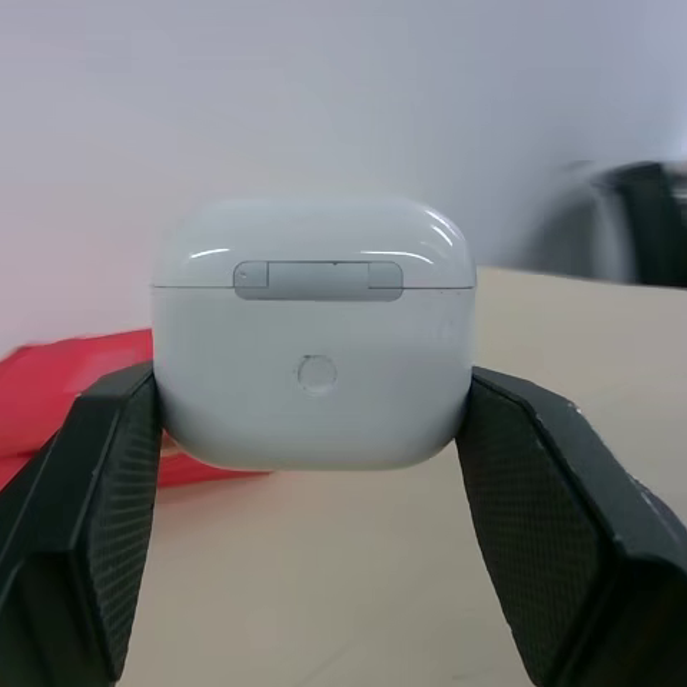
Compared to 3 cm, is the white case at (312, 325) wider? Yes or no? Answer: yes
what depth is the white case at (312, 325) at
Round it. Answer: 9 cm, roughly.
